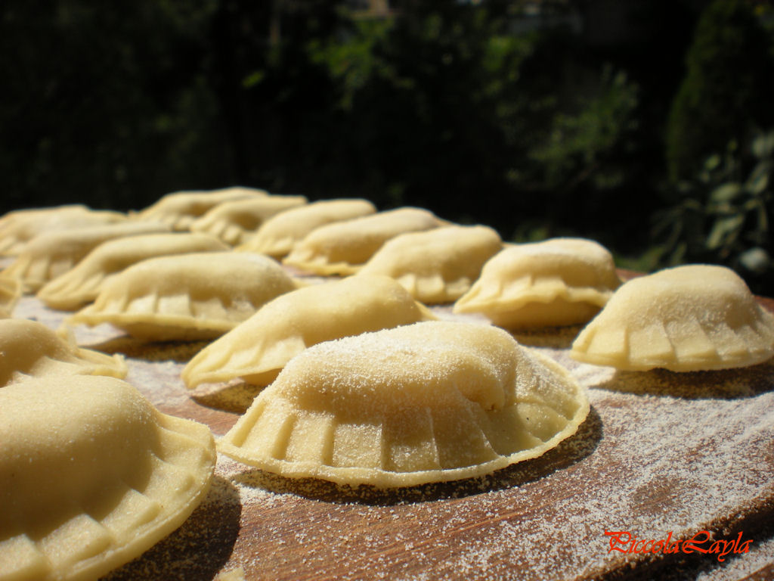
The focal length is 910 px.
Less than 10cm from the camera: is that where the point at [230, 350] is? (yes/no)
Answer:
no
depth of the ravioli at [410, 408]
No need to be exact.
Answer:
18cm
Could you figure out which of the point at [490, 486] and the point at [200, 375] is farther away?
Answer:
the point at [200, 375]
